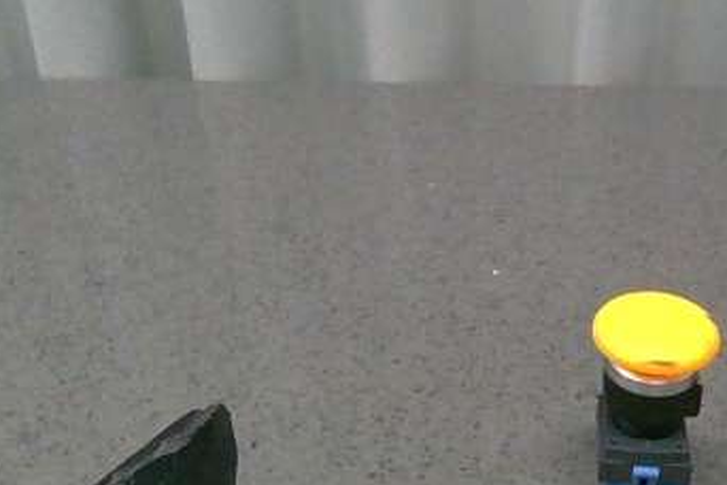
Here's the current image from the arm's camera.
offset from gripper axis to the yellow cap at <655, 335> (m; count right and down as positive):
0.04, 0.08
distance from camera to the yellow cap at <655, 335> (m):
0.25
